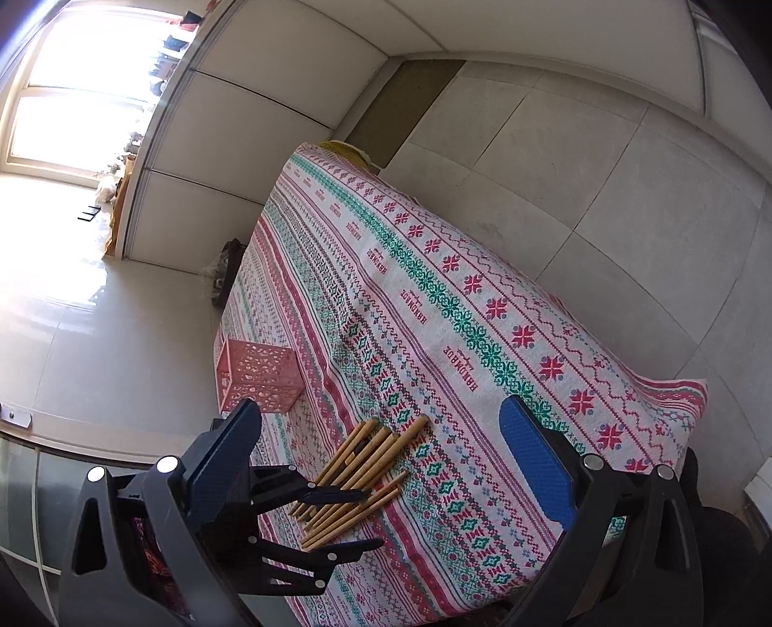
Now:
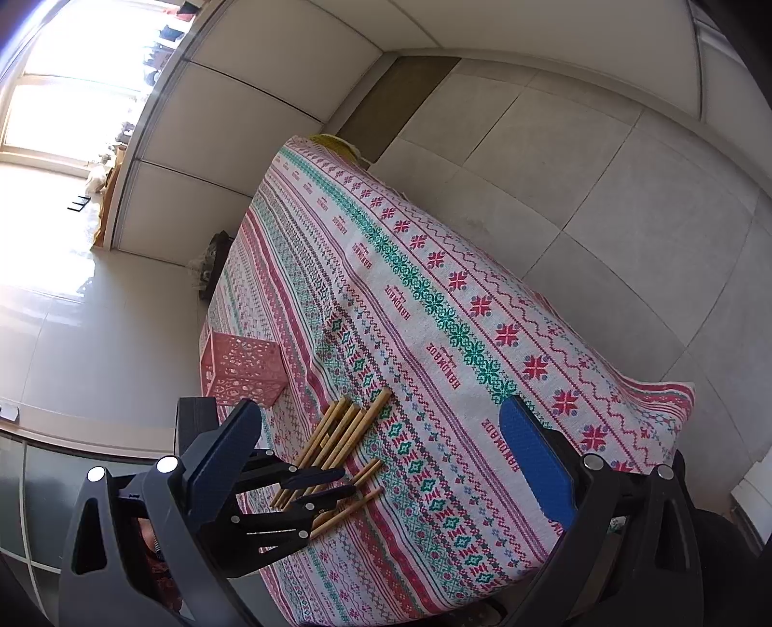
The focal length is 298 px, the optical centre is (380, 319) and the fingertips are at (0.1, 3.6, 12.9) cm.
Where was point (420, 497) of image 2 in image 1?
[438, 499]
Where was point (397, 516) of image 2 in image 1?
[415, 519]
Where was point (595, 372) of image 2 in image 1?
[610, 371]
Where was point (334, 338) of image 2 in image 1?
[350, 343]
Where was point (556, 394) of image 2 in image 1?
[572, 394]
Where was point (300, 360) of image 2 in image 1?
[316, 366]
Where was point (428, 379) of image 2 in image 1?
[445, 382]
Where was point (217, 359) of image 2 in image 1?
[233, 365]
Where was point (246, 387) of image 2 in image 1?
[262, 393]
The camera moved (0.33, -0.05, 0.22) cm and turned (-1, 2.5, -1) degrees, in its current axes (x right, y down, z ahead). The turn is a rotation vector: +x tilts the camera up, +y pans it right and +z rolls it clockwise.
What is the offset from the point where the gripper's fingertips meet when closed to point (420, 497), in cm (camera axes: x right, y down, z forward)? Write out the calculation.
In image 1: (438, 499)
Lens distortion: too large to triangulate
Depth ≈ 20.0 cm
Right of the camera ≈ 3.1 cm
Down from the camera ≈ 13.8 cm
From the fingertips = (right, down, depth) - fingertips = (3.1, 13.8, 20.0) - (0.1, 3.6, 12.9) = (3.0, 10.2, 7.1) cm
If I closed now, would that point be between the fingertips? no
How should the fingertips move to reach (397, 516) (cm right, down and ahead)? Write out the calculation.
In image 1: (415, 519)
Lens distortion: too large to triangulate
Depth ≈ 21.0 cm
Right of the camera ≈ 1.4 cm
Down from the camera ≈ 16.6 cm
From the fingertips = (right, down, depth) - fingertips = (1.4, 16.6, 21.0) - (0.1, 3.6, 12.9) = (1.3, 13.0, 8.1) cm
If I closed now, would that point be between the fingertips? no
